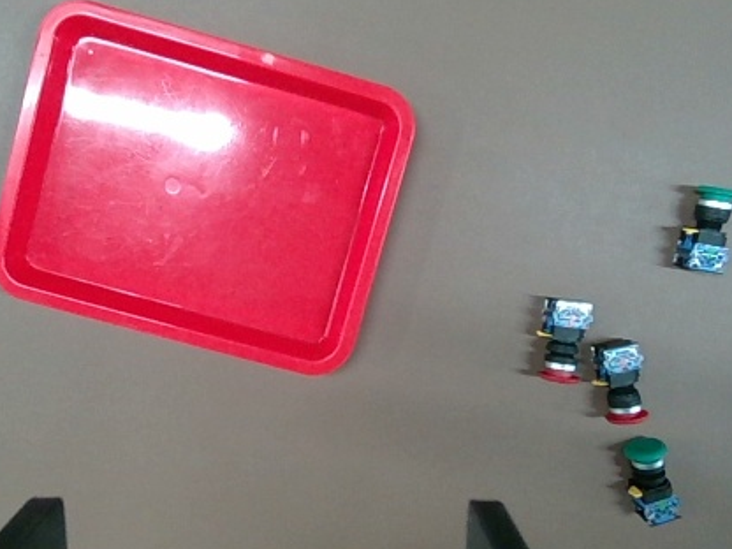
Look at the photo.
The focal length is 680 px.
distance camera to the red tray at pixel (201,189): 624 mm
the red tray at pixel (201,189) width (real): 331 mm
